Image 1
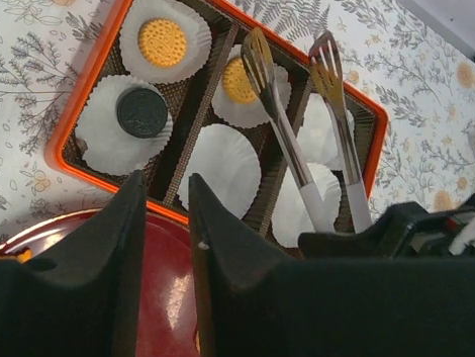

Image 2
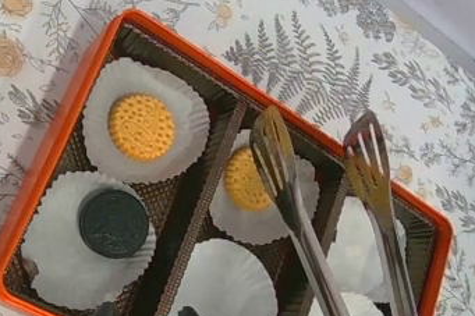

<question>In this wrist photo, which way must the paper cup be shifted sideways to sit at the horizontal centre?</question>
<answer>Right.</answer>
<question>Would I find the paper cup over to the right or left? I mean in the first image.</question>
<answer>Left.</answer>
